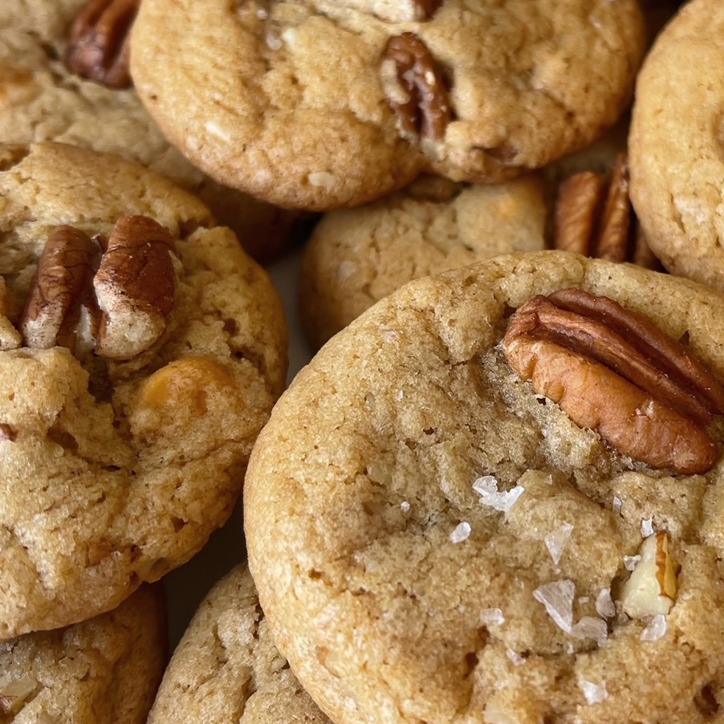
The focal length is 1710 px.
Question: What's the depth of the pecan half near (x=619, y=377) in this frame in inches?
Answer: 7.7 inches

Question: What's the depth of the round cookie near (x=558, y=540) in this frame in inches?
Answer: 7.3 inches

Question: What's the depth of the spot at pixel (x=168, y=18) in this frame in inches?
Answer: 9.1 inches

